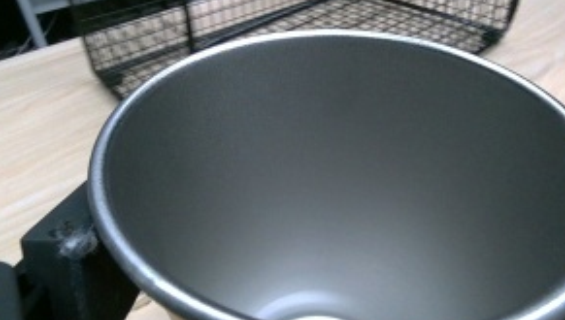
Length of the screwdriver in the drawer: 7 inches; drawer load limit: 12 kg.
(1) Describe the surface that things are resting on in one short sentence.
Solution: They are on a light surface with a wood-grain look.
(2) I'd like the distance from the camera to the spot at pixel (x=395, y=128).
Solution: 4.3 inches.
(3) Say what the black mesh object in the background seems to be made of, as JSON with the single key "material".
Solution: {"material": "metal wire"}
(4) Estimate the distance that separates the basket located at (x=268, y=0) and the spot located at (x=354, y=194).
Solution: 17.5 inches.
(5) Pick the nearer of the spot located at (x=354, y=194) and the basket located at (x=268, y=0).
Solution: The spot located at (x=354, y=194).
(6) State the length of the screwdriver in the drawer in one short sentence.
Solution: The screwdriver in the drawer is 7 inches long.
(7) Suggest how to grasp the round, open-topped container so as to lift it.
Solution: Pinch its rim and keep it level.
